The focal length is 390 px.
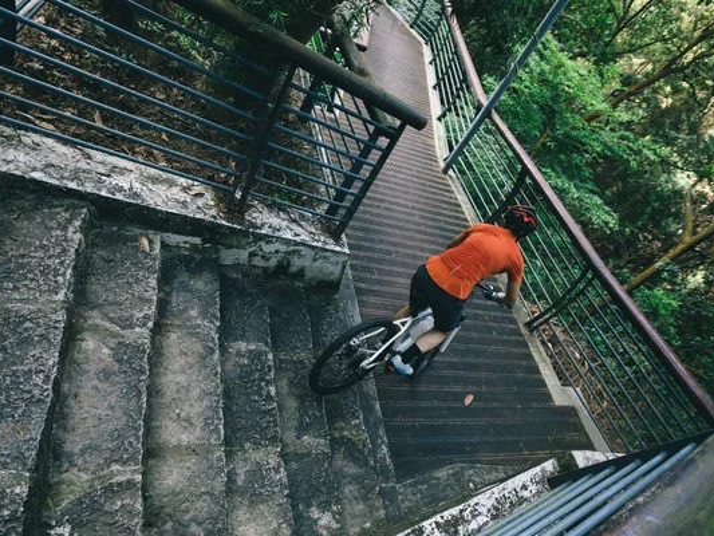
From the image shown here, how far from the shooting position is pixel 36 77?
8.98ft

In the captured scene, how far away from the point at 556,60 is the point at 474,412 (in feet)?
22.2

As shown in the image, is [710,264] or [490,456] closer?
[490,456]

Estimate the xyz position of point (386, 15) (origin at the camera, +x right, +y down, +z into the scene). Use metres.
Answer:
(0.95, -8.28, 12.79)

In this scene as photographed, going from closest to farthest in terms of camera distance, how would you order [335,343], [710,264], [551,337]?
[335,343] → [551,337] → [710,264]

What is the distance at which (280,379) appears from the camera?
2771 mm

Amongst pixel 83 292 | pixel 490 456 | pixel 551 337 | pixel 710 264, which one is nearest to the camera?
pixel 83 292

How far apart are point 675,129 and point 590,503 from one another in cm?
1516

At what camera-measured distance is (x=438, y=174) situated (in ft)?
22.1

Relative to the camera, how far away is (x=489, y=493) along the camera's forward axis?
2.65 m

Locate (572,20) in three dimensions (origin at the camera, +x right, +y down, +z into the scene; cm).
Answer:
(623, -715, 1142)

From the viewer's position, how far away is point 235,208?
2835 millimetres

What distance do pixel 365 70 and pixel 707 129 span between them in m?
13.9

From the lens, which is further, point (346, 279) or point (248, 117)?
point (346, 279)

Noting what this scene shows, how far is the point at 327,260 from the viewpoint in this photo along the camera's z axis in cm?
325

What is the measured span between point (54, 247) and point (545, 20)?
5.16 metres

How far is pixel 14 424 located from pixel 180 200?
1548 millimetres

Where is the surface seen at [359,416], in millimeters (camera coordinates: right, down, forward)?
(17, 1122, 2946)

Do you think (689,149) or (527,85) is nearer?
(527,85)

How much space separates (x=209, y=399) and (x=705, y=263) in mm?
10921

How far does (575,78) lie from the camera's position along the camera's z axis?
23.8 feet

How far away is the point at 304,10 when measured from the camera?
2778 mm

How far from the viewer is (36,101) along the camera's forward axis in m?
2.54
